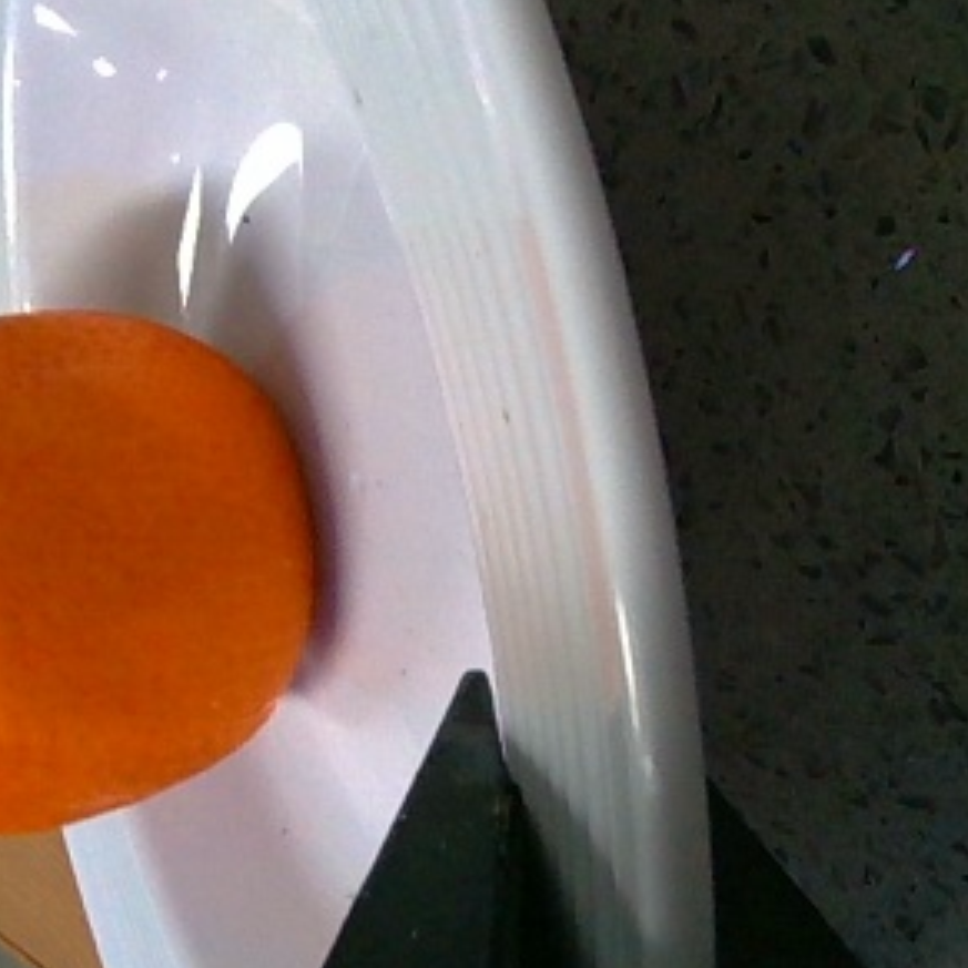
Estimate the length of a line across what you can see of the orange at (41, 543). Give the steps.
Actual size ≈ 6.1 cm
Edge pixels: (19, 316), (70, 822)
Size in the image = √((70 − 19)² + (822 − 316)²) = 509 px
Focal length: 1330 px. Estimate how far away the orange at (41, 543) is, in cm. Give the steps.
Distance = focal length × actual size / size in the image = 1330 × 6.1 / 509 = 15.9 cm
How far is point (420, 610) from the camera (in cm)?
15.7
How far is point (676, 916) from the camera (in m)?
0.064
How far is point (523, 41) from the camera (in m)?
0.063
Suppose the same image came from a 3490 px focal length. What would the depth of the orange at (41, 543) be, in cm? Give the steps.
Distance = focal length × actual size / size in the image = 3490 × 6.1 / 509 = 41.8 cm
